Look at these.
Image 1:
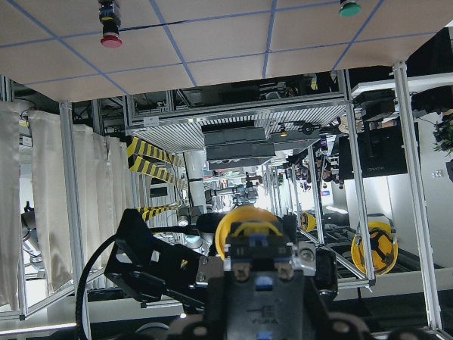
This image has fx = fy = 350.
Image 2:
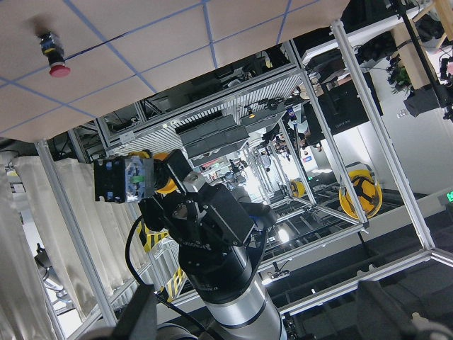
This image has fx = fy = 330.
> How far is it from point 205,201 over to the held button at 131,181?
Roughly 7.7 centimetres.
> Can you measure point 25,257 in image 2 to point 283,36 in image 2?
Roughly 185.6 centimetres.
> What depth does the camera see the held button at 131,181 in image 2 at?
Roughly 32.7 centimetres.
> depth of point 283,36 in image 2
Roughly 117.2 centimetres.
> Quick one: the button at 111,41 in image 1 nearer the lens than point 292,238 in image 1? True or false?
False.
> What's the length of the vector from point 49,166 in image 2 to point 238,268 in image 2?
Roughly 108.1 centimetres.
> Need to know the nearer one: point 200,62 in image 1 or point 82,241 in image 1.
Point 200,62 in image 1.
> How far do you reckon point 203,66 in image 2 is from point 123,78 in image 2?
Roughly 30.1 centimetres.
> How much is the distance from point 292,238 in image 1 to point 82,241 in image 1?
Roughly 122.8 centimetres.
